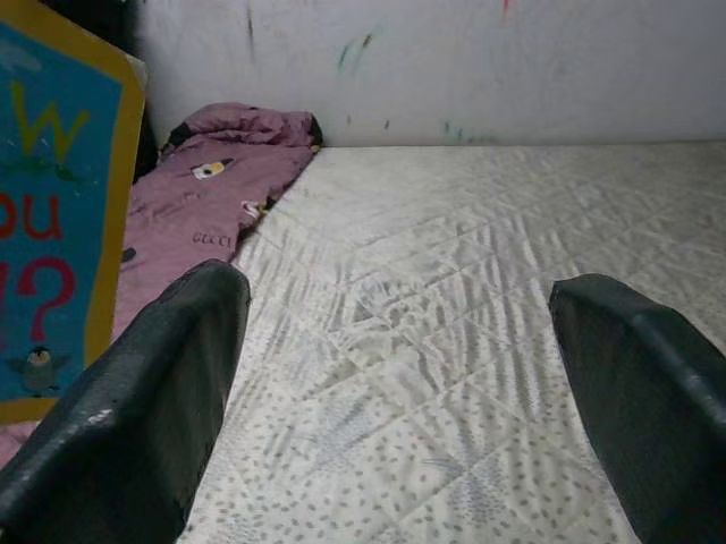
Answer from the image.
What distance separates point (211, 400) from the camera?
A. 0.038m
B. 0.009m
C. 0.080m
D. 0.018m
C

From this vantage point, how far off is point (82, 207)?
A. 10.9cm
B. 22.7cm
B

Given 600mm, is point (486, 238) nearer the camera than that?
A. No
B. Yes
A

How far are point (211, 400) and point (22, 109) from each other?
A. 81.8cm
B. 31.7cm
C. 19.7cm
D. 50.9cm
C

